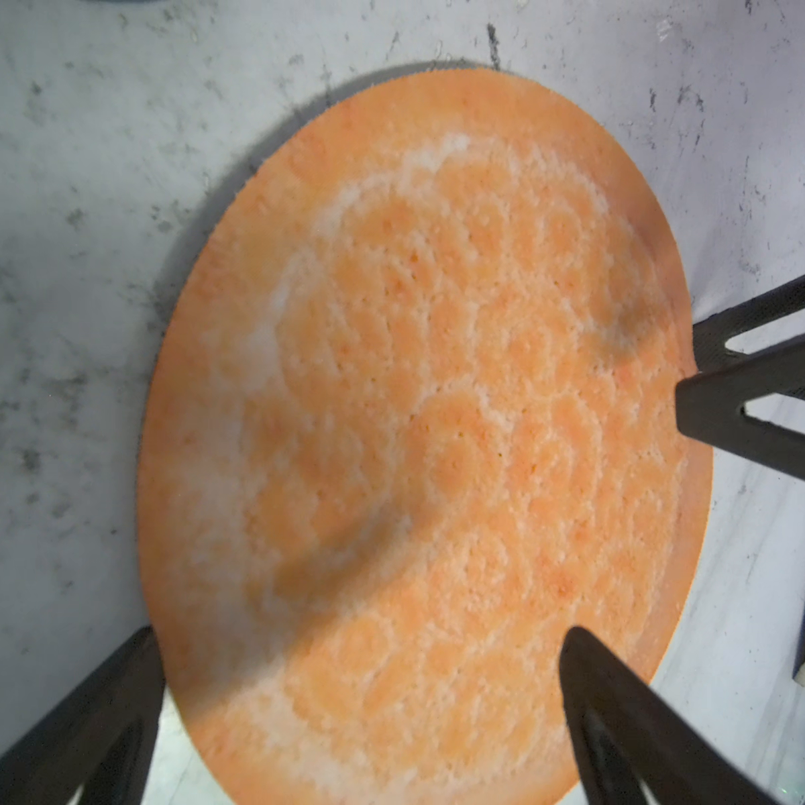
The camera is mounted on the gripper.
forward reach from fingertips to the orange coaster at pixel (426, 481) = 4cm.
the orange coaster left or right of hand = Right.
